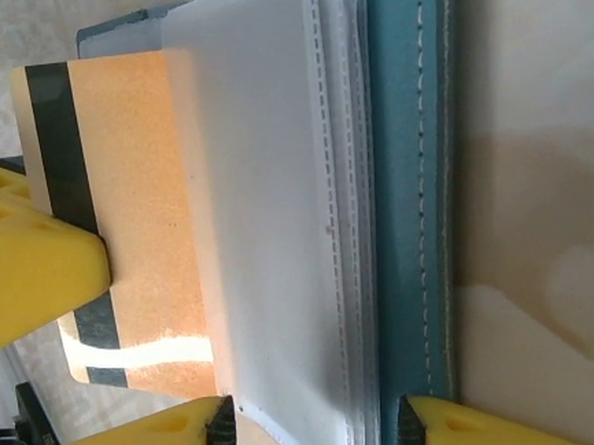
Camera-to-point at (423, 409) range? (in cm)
roughly 8.3 cm
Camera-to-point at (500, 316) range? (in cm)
roughly 8.0 cm
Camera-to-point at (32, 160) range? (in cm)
roughly 13.8 cm
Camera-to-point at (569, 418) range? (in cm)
roughly 7.4 cm
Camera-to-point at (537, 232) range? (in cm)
roughly 7.3 cm
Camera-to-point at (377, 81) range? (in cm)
roughly 7.9 cm
